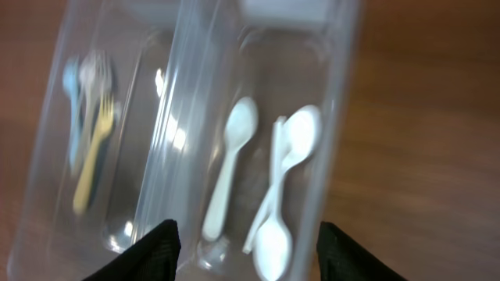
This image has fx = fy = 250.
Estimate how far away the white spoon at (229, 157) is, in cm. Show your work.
Real size ~ 17.2 cm
Edge pixels: (203, 237), (250, 98)
Size in pixels = sqrt((250 - 203)**2 + (237 - 98)**2) = 147 px
Depth = focal length * real size / size in pixels = 250 * 17.2 / 147 = 29.3 cm
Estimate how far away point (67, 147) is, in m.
0.353
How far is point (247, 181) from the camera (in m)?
0.290
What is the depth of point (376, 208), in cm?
25.8
